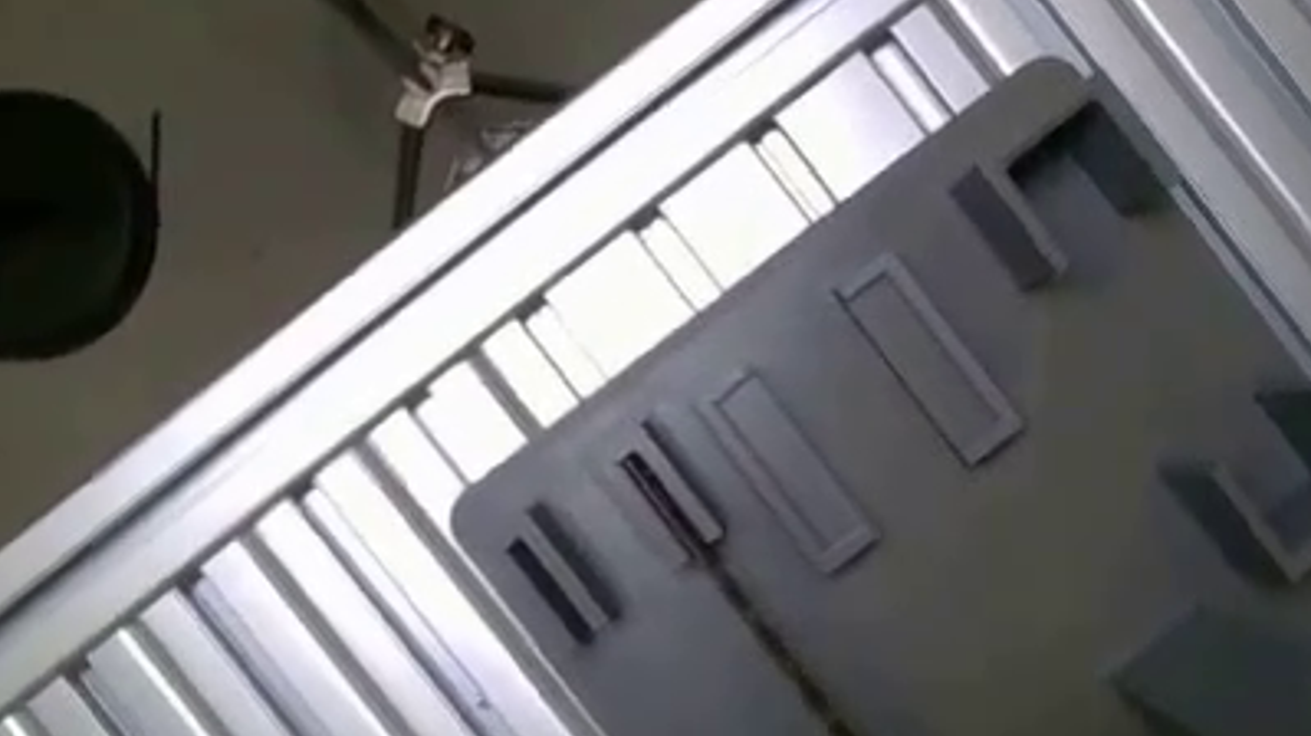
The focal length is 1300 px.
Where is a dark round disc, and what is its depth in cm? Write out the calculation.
Position in the image: (18, 205)
Edge pixels: (19, 93), (19, 359)
Apparent size = 359 − 93 = 266 px
Real size ≈ 23.2 cm
Depth = focal length × real size ÷ apparent size = 1300 × 23.2 ÷ 266 = 113.4 cm
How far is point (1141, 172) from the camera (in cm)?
31.5
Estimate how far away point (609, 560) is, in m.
0.345
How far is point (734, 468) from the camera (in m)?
0.342
